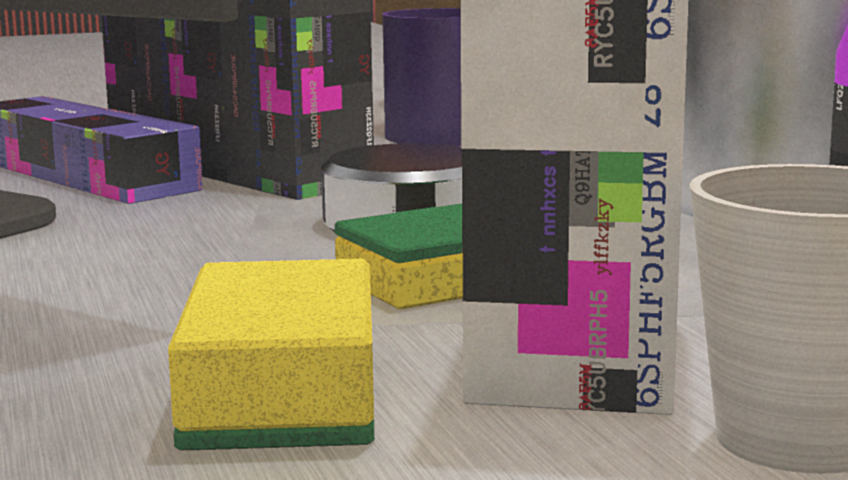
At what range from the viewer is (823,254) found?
363mm

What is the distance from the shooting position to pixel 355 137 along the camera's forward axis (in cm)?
76.3

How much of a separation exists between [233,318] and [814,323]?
17.5cm

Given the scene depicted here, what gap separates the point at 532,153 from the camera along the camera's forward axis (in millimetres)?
419

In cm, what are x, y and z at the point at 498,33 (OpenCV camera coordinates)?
(2.3, -6.3, 41.2)

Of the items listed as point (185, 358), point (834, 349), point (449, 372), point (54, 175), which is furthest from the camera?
point (54, 175)

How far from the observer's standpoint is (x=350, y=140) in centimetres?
76.1

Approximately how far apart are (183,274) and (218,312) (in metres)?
0.176

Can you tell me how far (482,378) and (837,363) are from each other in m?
0.116

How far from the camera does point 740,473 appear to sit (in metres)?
0.389

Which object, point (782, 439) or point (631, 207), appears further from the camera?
point (631, 207)

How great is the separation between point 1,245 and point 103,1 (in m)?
0.173

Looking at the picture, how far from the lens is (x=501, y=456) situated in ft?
1.323

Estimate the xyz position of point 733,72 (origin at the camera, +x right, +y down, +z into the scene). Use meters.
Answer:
(0.149, -0.081, 0.655)

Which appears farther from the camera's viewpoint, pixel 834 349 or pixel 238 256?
pixel 238 256

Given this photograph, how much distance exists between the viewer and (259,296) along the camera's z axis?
1.468ft

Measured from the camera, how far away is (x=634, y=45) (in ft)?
1.329
